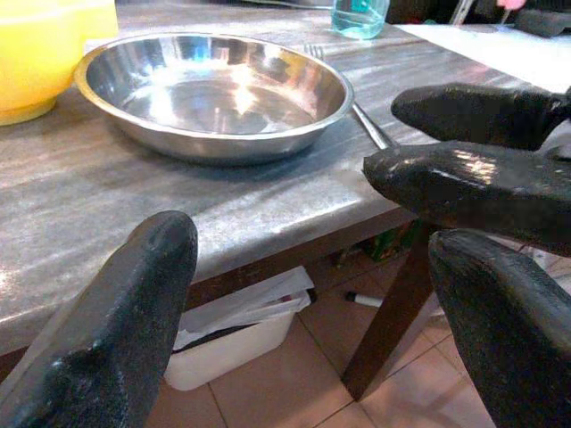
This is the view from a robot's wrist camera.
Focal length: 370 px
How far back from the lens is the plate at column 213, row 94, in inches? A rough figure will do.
10 inches.
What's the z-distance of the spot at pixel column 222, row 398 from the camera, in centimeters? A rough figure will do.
81 centimeters.
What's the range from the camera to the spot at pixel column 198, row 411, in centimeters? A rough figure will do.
78 centimeters.
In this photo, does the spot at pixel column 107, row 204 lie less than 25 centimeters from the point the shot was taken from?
Yep.
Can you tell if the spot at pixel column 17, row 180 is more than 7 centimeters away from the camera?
Yep.
